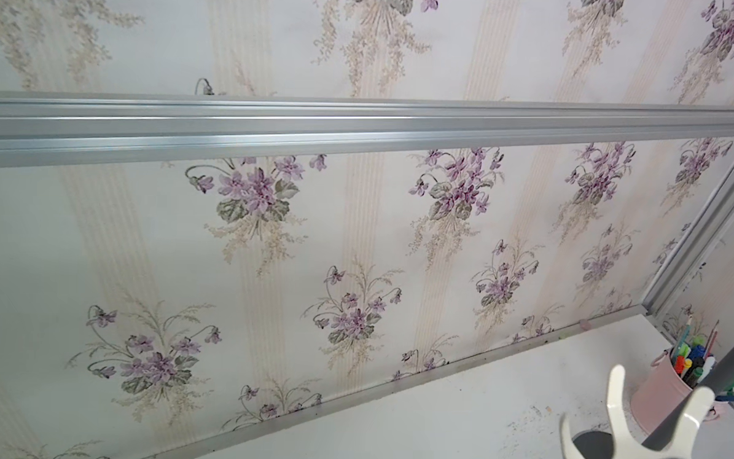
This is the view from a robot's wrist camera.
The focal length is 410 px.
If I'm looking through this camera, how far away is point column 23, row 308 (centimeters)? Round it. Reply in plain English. From the lens, point column 23, row 308 is about 37 cm away.
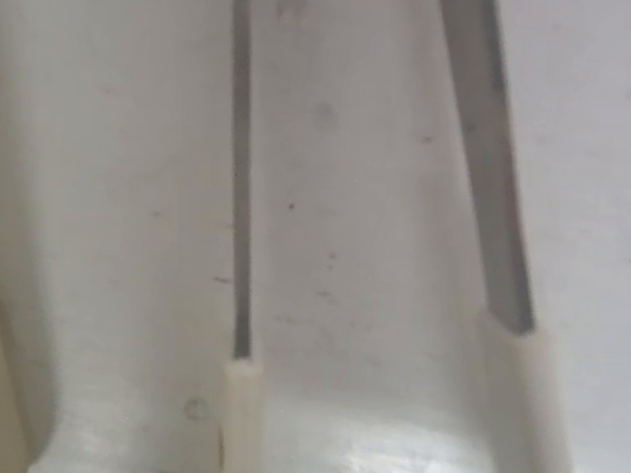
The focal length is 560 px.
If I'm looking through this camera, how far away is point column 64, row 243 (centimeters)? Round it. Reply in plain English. From the lens, point column 64, row 243 is about 8 cm away.
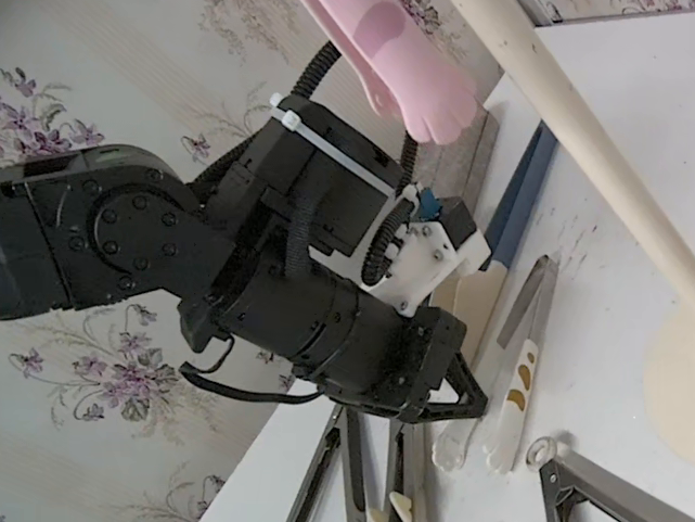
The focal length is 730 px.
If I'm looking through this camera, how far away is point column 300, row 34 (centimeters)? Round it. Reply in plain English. From the lens, point column 300, row 34 is about 82 cm away.
